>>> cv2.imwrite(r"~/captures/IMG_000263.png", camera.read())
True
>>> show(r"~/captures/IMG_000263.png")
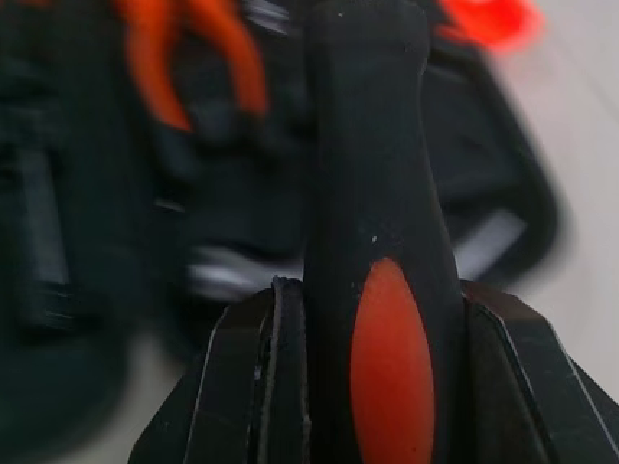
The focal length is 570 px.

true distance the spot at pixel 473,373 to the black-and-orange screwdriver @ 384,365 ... 0.013 meters.
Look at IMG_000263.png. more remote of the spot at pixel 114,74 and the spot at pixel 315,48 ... The spot at pixel 114,74.
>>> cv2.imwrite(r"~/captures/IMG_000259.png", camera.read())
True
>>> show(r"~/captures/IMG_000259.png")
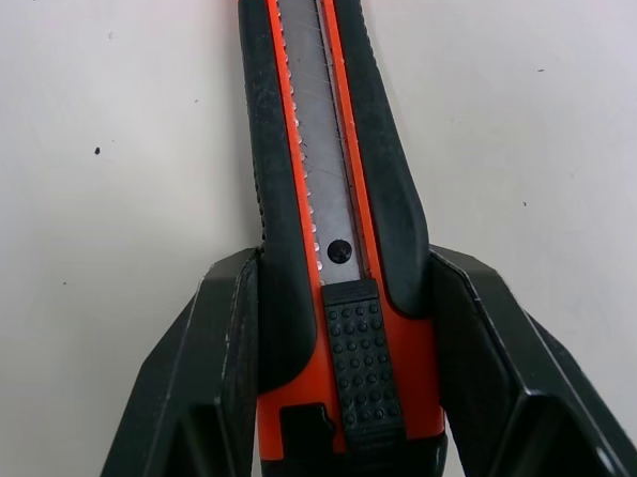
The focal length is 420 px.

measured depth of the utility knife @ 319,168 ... 0.091 meters.
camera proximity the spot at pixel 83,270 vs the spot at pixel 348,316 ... The spot at pixel 348,316.
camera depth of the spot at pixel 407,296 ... 0.080 meters.
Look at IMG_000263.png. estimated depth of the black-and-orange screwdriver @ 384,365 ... 0.074 meters.
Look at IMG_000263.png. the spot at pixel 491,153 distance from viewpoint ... 0.213 meters.
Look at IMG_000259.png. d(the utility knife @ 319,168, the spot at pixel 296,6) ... 0.044 meters.
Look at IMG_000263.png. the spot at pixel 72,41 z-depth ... 0.221 meters.
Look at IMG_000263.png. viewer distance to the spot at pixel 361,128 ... 0.088 meters.
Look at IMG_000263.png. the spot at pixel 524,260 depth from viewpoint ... 0.199 meters.
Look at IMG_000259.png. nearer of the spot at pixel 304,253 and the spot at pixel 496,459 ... The spot at pixel 496,459.
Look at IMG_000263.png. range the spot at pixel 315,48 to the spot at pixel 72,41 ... 0.160 meters.
